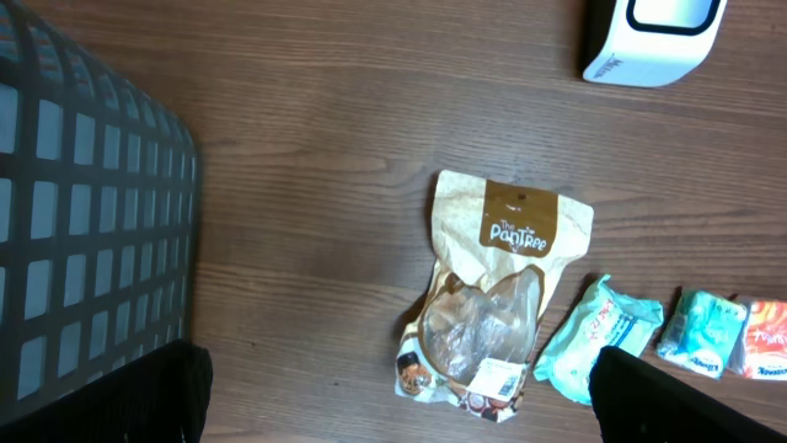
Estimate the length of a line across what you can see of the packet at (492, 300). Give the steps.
True span: about 21.2 cm
Opposite edges: (467, 410), (519, 187)
Span in pixels = sqrt((519 - 467)^2 + (410 - 187)^2) = 229 px
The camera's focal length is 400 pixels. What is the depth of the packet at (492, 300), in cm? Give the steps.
Depth = focal length * true span / span in pixels = 400 * 21.2 / 229 = 37.0 cm
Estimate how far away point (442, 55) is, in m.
0.39
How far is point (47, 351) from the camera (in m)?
0.19
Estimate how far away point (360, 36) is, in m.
0.39
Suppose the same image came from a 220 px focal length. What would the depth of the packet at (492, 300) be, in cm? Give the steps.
Depth = focal length * true span / span in pixels = 220 * 21.2 / 229 = 20.4 cm
